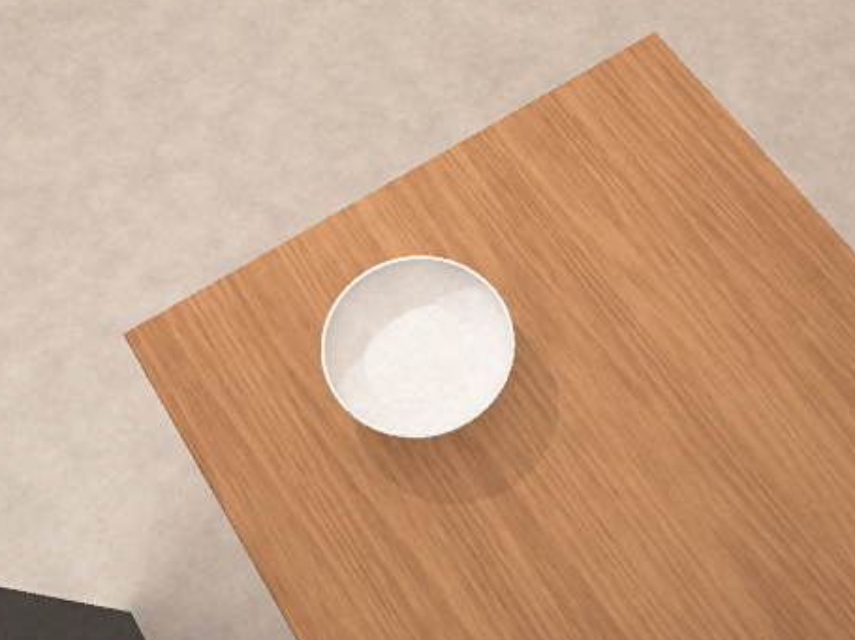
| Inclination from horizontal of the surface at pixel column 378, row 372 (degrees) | 0 |
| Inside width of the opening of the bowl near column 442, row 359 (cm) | 15 |
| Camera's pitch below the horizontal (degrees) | 68 |
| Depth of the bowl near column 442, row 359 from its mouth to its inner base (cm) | 4 |
